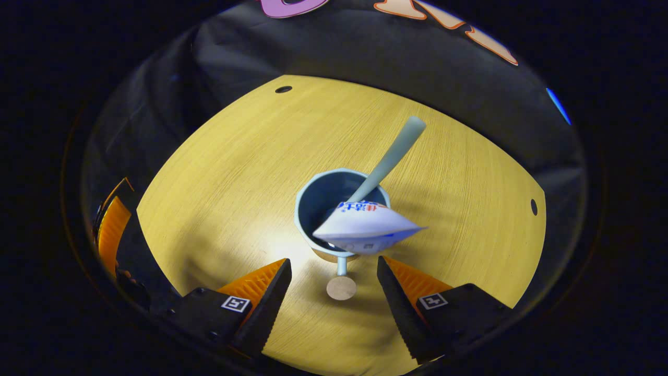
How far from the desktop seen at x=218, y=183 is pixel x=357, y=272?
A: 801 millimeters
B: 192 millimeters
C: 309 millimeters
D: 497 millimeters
C
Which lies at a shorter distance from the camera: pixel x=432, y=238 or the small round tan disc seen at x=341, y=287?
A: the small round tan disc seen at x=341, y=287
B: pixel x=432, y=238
A
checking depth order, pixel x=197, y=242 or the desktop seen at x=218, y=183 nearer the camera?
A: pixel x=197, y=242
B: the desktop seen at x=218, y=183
A
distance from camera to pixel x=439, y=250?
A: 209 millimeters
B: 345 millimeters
A
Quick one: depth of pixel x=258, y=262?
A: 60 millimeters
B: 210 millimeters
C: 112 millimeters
B
